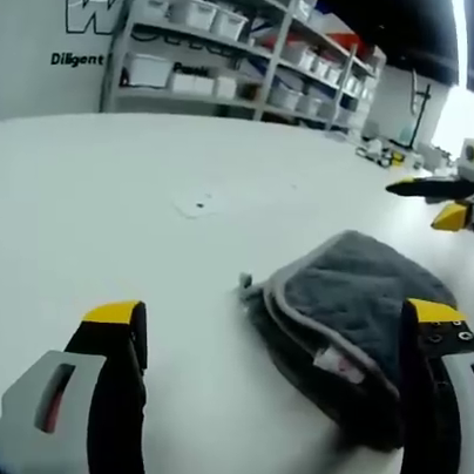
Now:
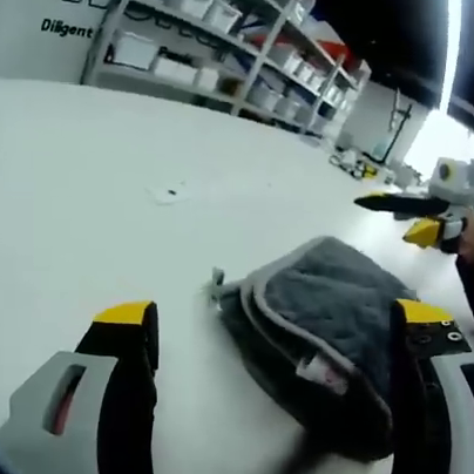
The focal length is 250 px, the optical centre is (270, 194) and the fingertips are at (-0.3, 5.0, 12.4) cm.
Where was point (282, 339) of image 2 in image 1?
[299, 333]
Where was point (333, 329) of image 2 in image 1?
[347, 320]
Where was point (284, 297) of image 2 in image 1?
[303, 294]
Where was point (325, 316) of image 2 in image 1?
[340, 309]
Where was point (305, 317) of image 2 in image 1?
[319, 311]
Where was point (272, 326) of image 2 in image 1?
[290, 322]
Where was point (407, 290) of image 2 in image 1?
[432, 277]
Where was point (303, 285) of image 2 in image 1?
[321, 281]
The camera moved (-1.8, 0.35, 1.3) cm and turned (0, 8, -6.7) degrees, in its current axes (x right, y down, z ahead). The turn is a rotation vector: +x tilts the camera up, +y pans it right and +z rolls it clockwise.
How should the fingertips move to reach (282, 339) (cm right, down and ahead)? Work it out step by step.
Same point in image 1: (299, 333)
Lens distortion: noticeable, but triangulation still works here
Corrected for the turn = (299, 333) rotated by (0, -8, 6.7) degrees = (248, 333)
Shift in x = 248 − 282 = -34 px
Pixels from centre = 248 − 270 = -22 px
Depth = (focal length × move right − pixels from centre × move ahead) / shift = (250 × (-1.8) − (-22) × 1.3) / (-34) = (-450 − (-28.6)) / (-34) = -421.4 / (-34) = 12.4 cm
Right of the camera ≈ 0.6 cm
Down from the camera ≈ 8.2 cm
Offset = (right, down, depth) − fingertips = (0.6, 8.2, 12.4) − (-0.3, 5.0, 12.4) = (0.9, 3.2, 0.0) cm
Between the fingers? no
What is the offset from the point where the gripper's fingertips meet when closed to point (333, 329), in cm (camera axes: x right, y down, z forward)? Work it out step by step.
Same point in image 1: (347, 320)
Lens distortion: noticeable, but triangulation still works here
Corrected for the turn = (347, 320) rotated by (0, -8, 6.7) degrees = (296, 322)
Shift in x = 296 − 333 = -37 px
Pixels from centre = 296 − 270 = 26 px
Depth = (focal length × move right − pixels from centre × move ahead) / shift = (250 × (-1.8) − 26 × 1.3) / (-37) = (-450 − 33.8) / (-37) = -483.8 / (-37) = 13.1 cm
Right of the camera ≈ 3.8 cm
Down from the camera ≈ 8.1 cm
Offset = (right, down, depth) − fingertips = (3.8, 8.1, 13.1) − (-0.3, 5.0, 12.4) = (4.1, 3.1, 0.7) cm
Between the fingers? no
